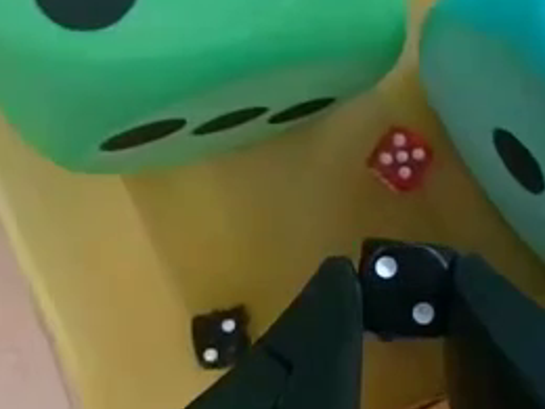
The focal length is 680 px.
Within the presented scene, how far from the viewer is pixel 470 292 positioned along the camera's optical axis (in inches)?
3.48

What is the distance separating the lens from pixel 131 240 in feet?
0.626

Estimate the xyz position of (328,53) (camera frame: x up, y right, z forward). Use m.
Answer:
(0.026, 0.010, 0.117)

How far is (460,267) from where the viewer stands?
9.8cm

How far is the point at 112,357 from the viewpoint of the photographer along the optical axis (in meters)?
0.189

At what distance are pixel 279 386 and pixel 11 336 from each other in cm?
14.3

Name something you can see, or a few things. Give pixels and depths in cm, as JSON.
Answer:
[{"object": "tiny black die", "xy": [223, 338], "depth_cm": 18.5}, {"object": "tiny red die", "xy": [401, 160], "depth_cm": 18.5}, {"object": "yellow tray", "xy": [290, 214], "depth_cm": 18.9}, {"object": "small black die", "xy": [403, 292], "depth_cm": 9.9}]

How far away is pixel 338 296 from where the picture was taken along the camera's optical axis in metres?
0.089

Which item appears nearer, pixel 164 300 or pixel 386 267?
pixel 386 267

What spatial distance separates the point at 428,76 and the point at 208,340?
89 mm

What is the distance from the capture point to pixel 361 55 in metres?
0.123

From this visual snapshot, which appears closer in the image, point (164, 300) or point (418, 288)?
point (418, 288)

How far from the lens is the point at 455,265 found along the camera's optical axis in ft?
0.326

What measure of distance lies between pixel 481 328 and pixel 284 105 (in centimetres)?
8.2

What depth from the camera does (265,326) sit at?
18.7 centimetres

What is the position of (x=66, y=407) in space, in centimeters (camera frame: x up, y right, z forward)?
(-5.3, -5.4, 18.9)

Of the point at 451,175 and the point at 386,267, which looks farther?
the point at 451,175
